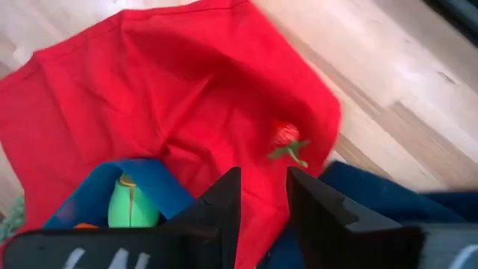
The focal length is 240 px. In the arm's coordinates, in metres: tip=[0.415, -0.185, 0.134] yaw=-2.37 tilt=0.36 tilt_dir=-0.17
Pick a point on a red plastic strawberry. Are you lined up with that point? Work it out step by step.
Red plastic strawberry: at (287, 144)
Going straight down, the gripper lands at: (282, 148)
Offset right in the image ≈ 0.005 m
Offset up in the image ≈ 0.004 m
Image right, in the arm's axes = (cos(yaw), sin(yaw)) = (cos(-2.37), sin(-2.37)) = (-0.717, -0.697)
Image up, in the arm's axes = (-sin(yaw), cos(yaw)) = (0.697, -0.717)
Move = offset right × image right + offset up × image up = 0.005 × (-0.717, -0.697) + 0.004 × (0.697, -0.717) = (-0.001, -0.006) m
Goal = tip + move = (0.415, -0.185) + (-0.001, -0.006) = (0.414, -0.191) m
Distance to move = √((-0.001)² + (-0.006)²) = 0.006 m
Lined up (within 0.02 m)? 0.006 < 0.02, so yes
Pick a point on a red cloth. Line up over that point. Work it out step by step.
Red cloth: at (168, 85)
Going straight down, the gripper lands at: (282, 148)
Offset right in the image ≈ -0.115 m
Offset up in the image ≈ 0.059 m
Image right, in the arm's axes = (cos(yaw), sin(yaw)) = (cos(-2.37), sin(-2.37)) = (-0.717, -0.697)
Image up, in the arm's axes = (-sin(yaw), cos(yaw)) = (0.697, -0.717)
Move = offset right × image right + offset up × image up = -0.115 × (-0.717, -0.697) + 0.059 × (0.697, -0.717) = (0.124, 0.038) m
Goal = tip + move = (0.415, -0.185) + (0.124, 0.038) = (0.539, -0.147) m
Distance to move = √(0.124² + 0.038²) = 0.130 m
Lined up to begin with (within 0.02 m)? 0.130 ≥ 0.02, so no
